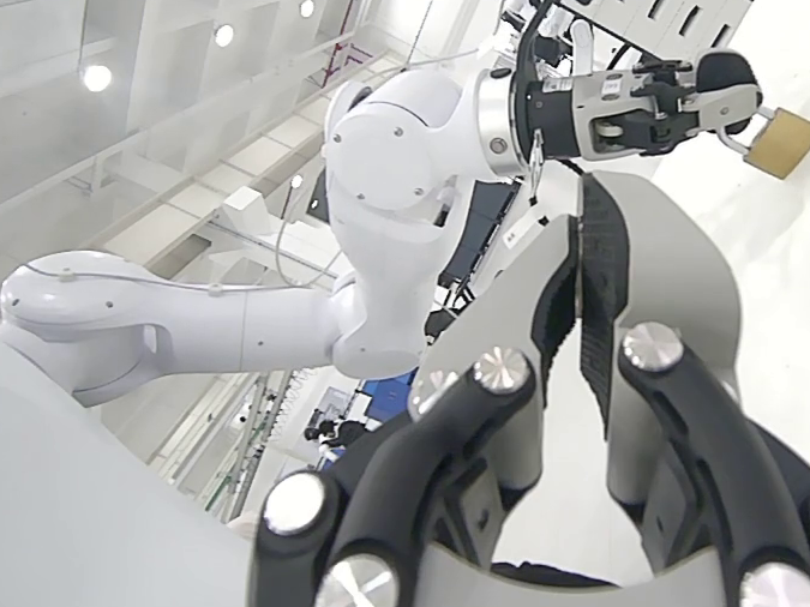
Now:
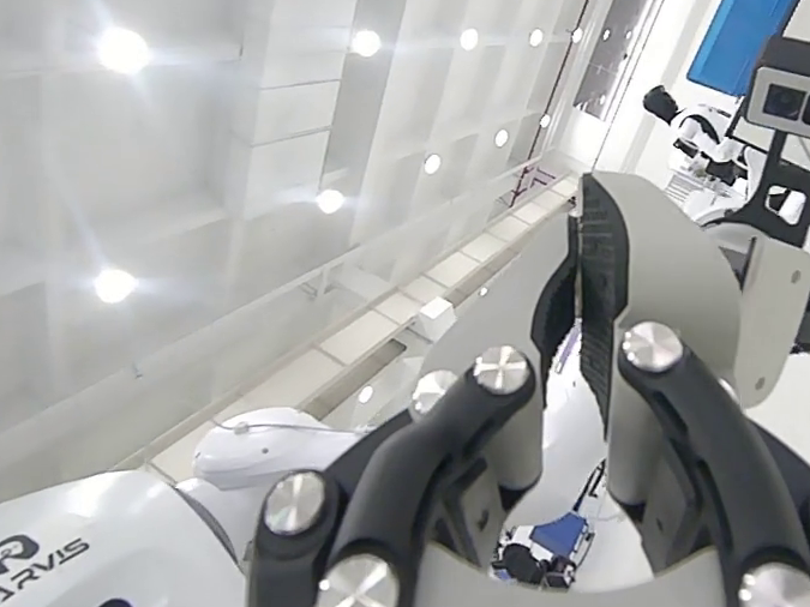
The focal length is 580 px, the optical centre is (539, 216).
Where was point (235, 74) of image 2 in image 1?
out of view
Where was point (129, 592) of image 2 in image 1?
out of view
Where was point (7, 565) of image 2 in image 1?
out of view
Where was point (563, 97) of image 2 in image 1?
out of view
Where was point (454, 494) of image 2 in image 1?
on the gripper
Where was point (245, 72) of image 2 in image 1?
out of view
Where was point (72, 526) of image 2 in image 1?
out of view
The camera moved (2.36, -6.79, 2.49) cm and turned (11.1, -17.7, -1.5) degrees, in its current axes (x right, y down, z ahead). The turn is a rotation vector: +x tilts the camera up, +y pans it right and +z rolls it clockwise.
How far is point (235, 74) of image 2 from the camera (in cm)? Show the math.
Match in image 1: out of view, so can't triangulate
Depth ~ 346.5 cm
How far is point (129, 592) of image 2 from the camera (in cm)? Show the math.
Match in image 1: out of view, so can't triangulate
Depth ~ 37.3 cm
